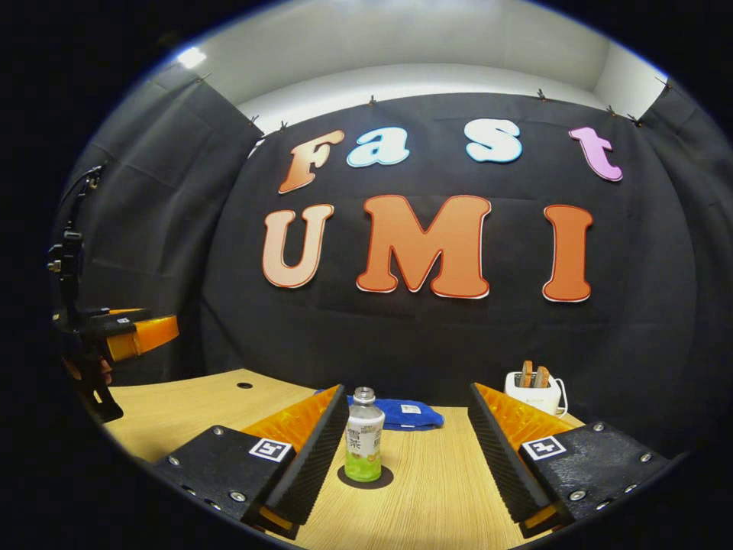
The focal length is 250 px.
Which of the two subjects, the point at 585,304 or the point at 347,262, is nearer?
the point at 585,304

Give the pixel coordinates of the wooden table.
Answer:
[441, 490]

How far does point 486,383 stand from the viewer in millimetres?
500

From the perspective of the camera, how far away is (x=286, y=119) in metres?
1.17

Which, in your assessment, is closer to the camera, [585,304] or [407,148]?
[585,304]

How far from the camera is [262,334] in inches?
29.81

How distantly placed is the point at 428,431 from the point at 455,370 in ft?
0.61

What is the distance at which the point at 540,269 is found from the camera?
471 mm

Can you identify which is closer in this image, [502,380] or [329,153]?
[502,380]

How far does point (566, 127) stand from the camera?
1.600ft

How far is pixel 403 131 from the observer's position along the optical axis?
29.07 inches

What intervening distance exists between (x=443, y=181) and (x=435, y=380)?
0.61 m

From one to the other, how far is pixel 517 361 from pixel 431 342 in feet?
0.74

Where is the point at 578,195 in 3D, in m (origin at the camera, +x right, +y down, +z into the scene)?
(0.563, -0.258, 0.446)

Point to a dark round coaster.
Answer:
(383, 478)

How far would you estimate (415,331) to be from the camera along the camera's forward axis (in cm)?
57.7

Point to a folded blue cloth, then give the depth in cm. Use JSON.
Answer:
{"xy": [395, 413], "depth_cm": 49.2}

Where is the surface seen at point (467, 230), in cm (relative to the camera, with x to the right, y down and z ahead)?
(24.5, -12.7, 55.5)

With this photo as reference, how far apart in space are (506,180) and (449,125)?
34.3cm

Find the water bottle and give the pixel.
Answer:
[364, 445]

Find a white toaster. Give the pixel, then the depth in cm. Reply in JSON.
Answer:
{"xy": [534, 391], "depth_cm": 32.5}

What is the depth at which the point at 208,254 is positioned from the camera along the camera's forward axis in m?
0.95
